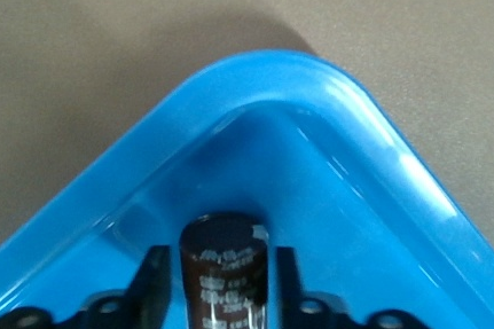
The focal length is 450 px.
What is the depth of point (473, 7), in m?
0.145
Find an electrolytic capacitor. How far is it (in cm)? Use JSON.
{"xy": [225, 294], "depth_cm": 13.8}
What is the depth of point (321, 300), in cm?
11.9
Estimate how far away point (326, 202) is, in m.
0.162
